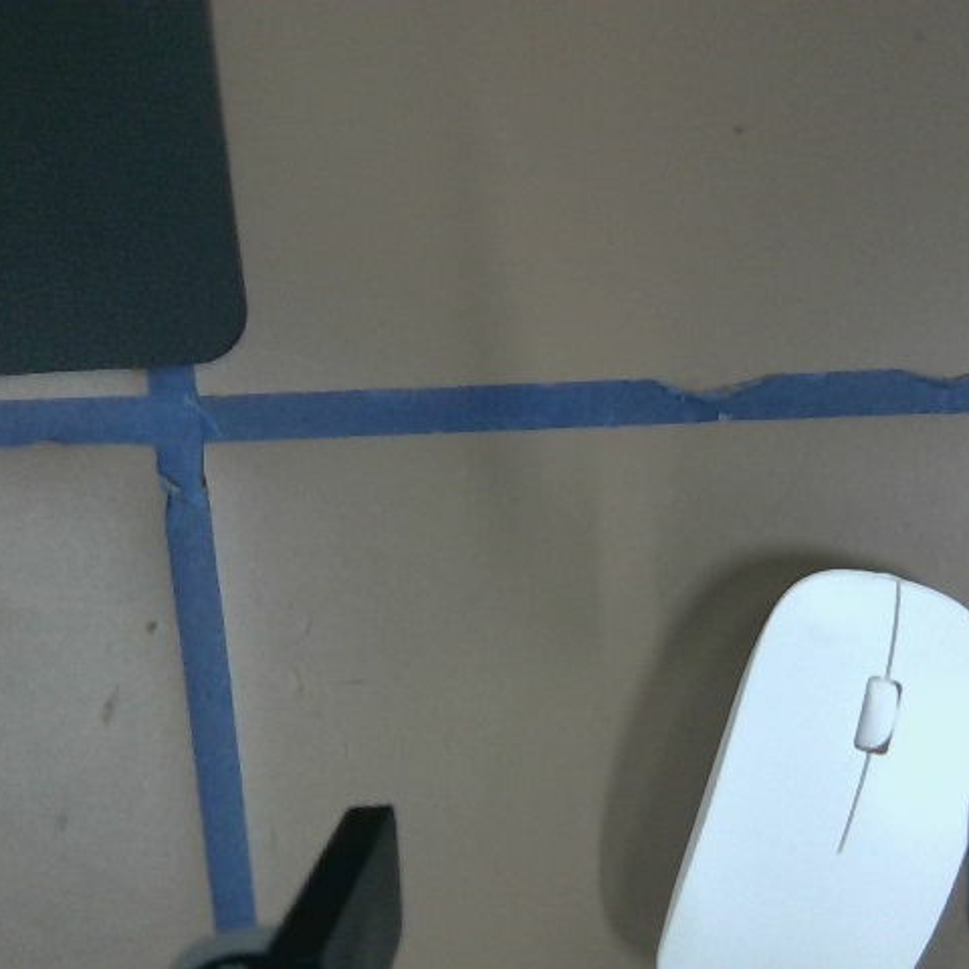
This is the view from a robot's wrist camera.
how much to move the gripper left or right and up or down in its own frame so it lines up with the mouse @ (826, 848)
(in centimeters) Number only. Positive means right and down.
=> [3.4, 2.2]
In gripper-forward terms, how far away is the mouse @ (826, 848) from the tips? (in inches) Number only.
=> 1.4
